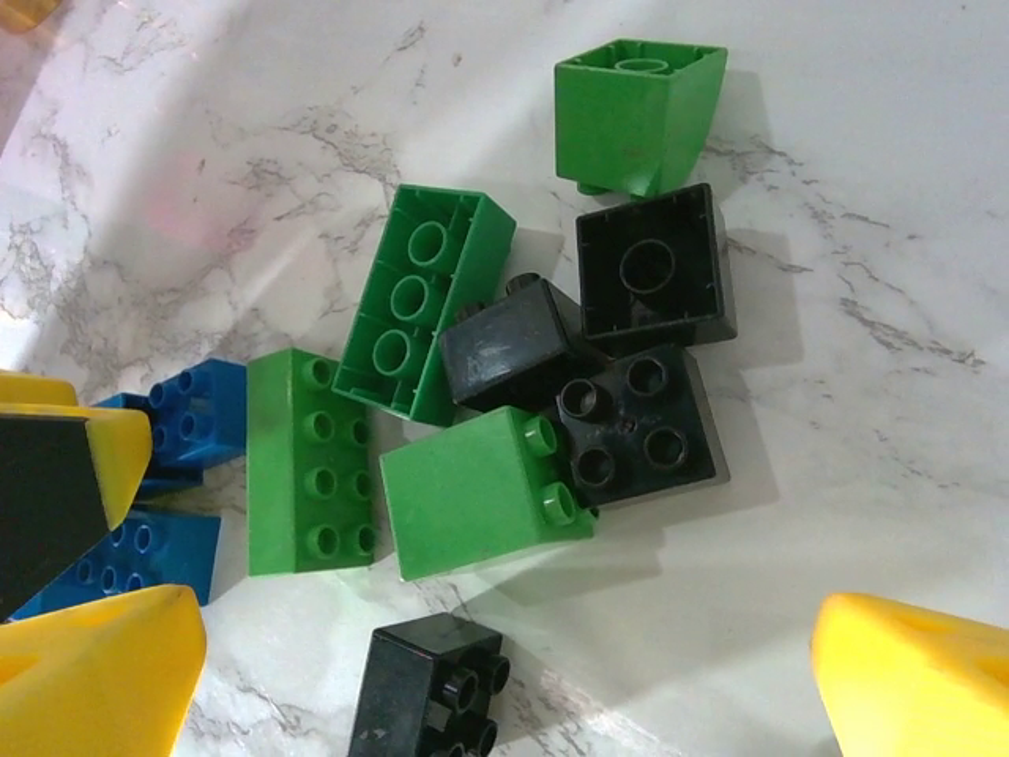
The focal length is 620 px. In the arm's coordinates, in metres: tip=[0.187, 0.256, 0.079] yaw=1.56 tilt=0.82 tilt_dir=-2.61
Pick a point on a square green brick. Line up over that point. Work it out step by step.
Square green brick: at (636, 101)
Where the gripper would land: (643, 593)
Error right in the image ≈ 0.015 m
Error up in the image ≈ 0.110 m
Image right, in the arm's axes = (cos(yaw), sin(yaw)) = (cos(1.56), sin(1.56)) = (0.011, 1.000)
Image up, in the arm's axes = (-sin(yaw), cos(yaw)) = (-1.000, 0.011)
Move = error right × image right + error up × image up = 0.015 × (0.011, 1.000) + 0.110 × (-1.000, 0.011) = (-0.110, 0.016) m
New position = tip + move = (0.187, 0.256) + (-0.110, 0.016) = (0.077, 0.272) m
Length of the move = √((-0.110)² + 0.016²) = 0.111 m
Lined up to begin with (within 0.02 m)? 0.111 ≥ 0.02, so no
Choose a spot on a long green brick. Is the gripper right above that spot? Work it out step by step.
Long green brick: at (446, 237)
Where the gripper would land: (643, 593)
Error right in the image ≈ -0.042 m
Error up in the image ≈ 0.094 m
Image right, in the arm's axes = (cos(yaw), sin(yaw)) = (cos(1.56), sin(1.56)) = (0.011, 1.000)
Image up, in the arm's axes = (-sin(yaw), cos(yaw)) = (-1.000, 0.011)
Move = error right × image right + error up × image up = -0.042 × (0.011, 1.000) + 0.094 × (-1.000, 0.011) = (-0.094, -0.041) m
New position = tip + move = (0.187, 0.256) + (-0.094, -0.041) = (0.093, 0.215) m
Length of the move = √((-0.094)² + (-0.041)²) = 0.103 m
Lined up (within 0.02 m)? 0.103 ≥ 0.02, so no
